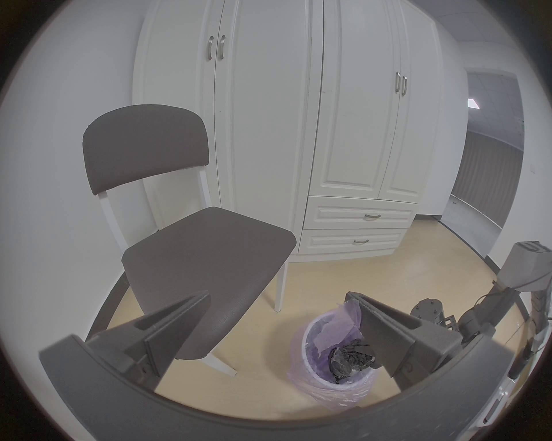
From the camera's point of view, is pixel (164, 242) or pixel (364, 135) farther away? Pixel (364, 135).
Of pixel (256, 225) and pixel (274, 189), which lies nearer to the camera? Pixel (256, 225).
Is it pixel (302, 301) or pixel (239, 355) that's closer to the camera? Pixel (239, 355).
How far back from the lens is pixel (277, 354)? About 45.9 cm.
Please determine how far apart pixel (256, 225) and pixel (364, 135) are. About 59.9 cm.
